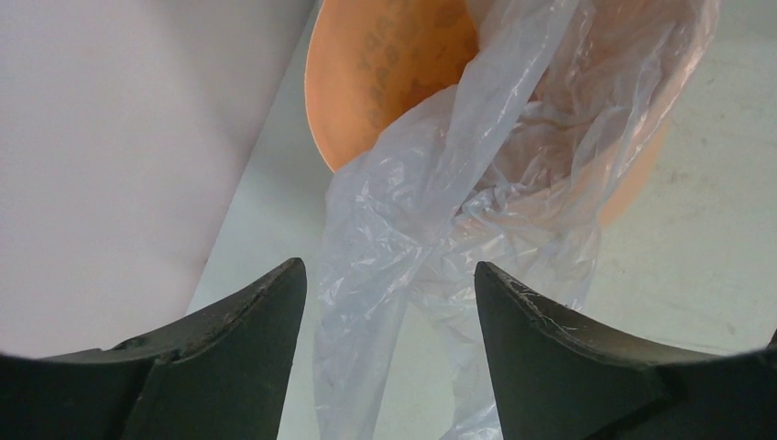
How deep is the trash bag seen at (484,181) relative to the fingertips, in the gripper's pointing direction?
Approximately 59 millimetres.
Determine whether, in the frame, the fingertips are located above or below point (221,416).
Above.
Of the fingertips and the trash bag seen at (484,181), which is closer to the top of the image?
The trash bag seen at (484,181).
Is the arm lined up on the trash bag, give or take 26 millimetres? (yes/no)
No.
